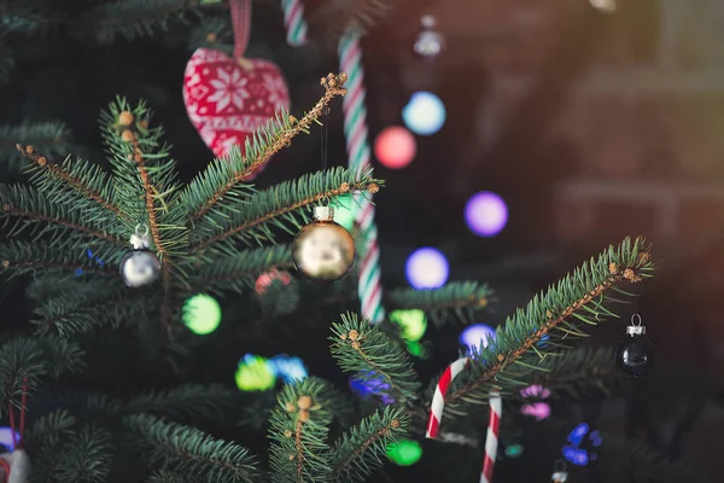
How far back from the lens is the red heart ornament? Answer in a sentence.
The range from the camera to the red heart ornament is 30.1 inches.
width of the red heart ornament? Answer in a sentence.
In reality, the red heart ornament is 2.7 inches wide.
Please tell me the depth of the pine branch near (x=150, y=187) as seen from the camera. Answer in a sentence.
The z-distance from the camera to the pine branch near (x=150, y=187) is 23.7 inches.
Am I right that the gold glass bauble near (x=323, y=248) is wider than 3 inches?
No
